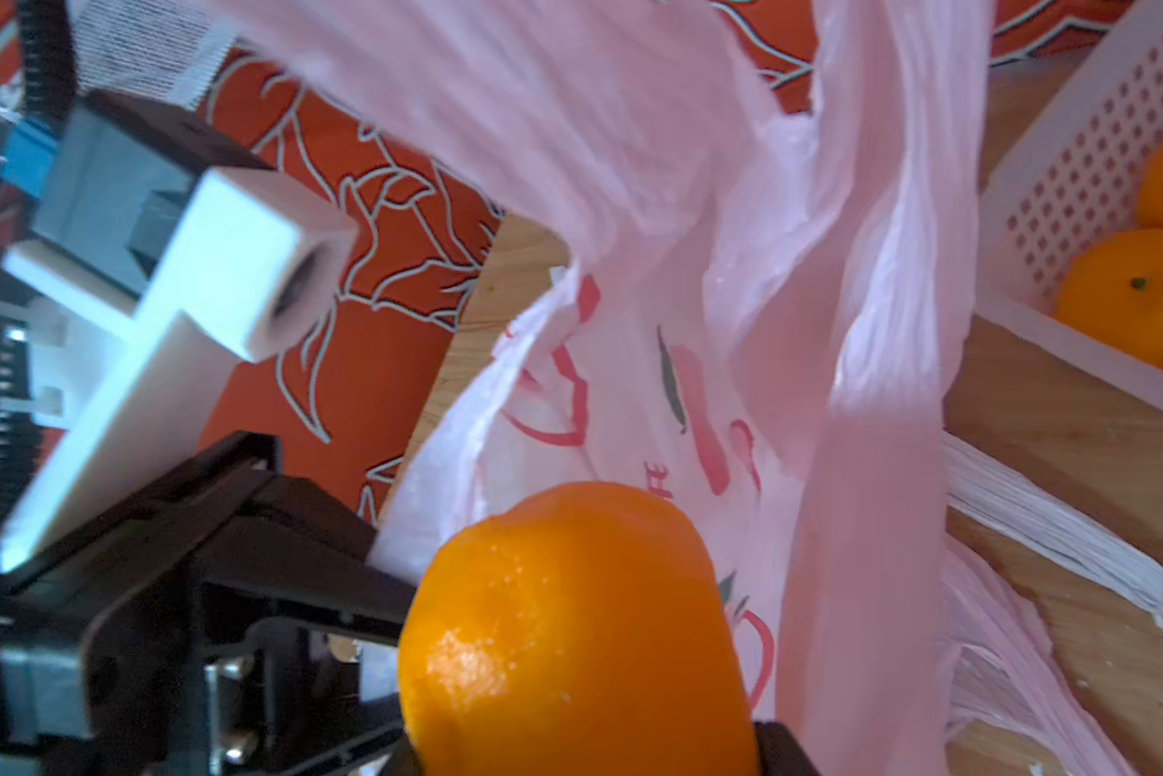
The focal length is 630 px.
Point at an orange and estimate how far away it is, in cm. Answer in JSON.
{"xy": [572, 685], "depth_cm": 7.9}
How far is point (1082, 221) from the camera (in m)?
0.35
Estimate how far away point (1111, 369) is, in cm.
27.3
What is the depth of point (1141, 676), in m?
0.30
